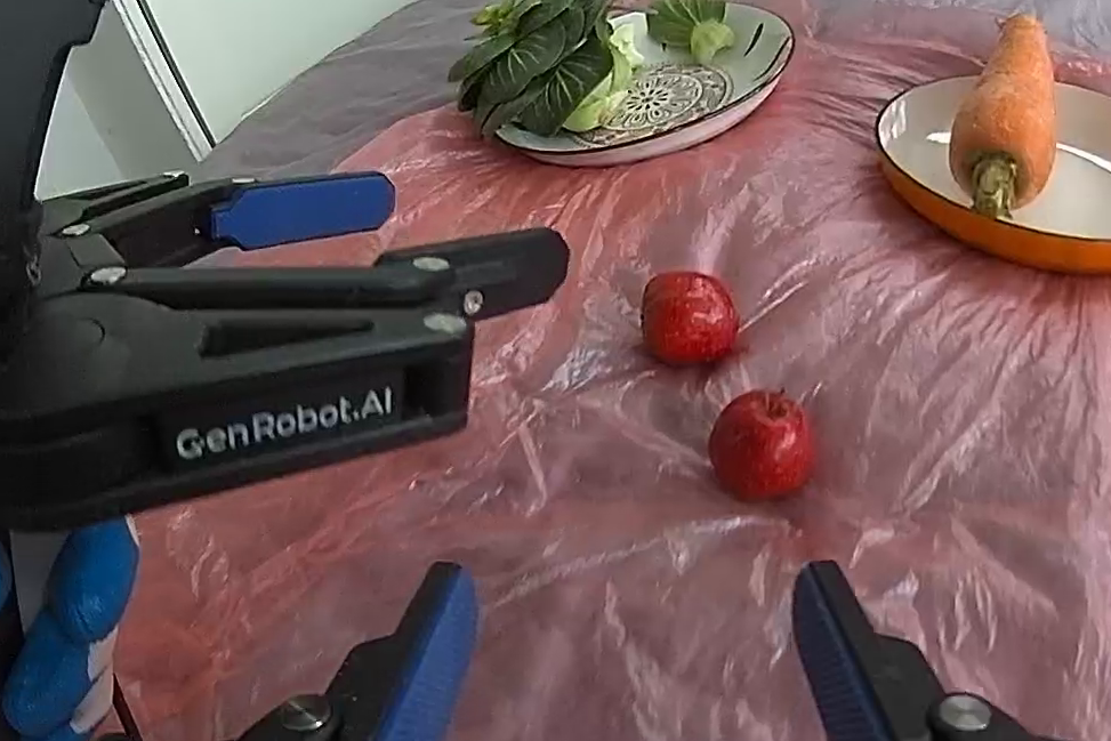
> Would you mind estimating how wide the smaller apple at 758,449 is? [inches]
1.3 in
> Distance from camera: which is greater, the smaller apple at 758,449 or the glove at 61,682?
the smaller apple
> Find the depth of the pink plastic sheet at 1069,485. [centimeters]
18.2 cm
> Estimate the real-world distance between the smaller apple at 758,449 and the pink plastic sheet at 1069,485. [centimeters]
9.8 cm
